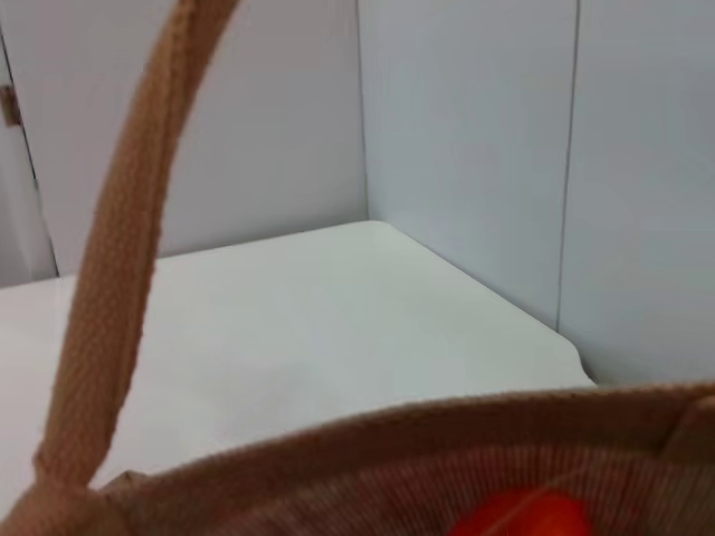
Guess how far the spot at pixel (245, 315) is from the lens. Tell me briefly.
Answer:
Looks like 65 cm.
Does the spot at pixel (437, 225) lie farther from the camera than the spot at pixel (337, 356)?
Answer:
Yep
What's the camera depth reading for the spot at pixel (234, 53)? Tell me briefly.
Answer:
Somewhere near 77 cm.
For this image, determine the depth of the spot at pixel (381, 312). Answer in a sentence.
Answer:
The camera is 63 cm from the spot at pixel (381, 312).
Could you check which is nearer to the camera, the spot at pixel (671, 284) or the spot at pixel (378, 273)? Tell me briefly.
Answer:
The spot at pixel (671, 284).
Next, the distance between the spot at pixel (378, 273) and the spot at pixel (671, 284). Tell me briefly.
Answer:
Around 34 cm, point to point.
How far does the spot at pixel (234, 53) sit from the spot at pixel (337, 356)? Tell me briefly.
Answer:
Approximately 40 cm.
